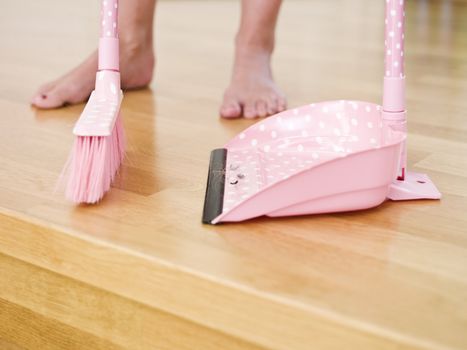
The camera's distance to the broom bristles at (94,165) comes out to 1.80 meters.
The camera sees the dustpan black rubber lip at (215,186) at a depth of 1.88 meters.
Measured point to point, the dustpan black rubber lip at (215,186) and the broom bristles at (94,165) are 0.19 meters apart.
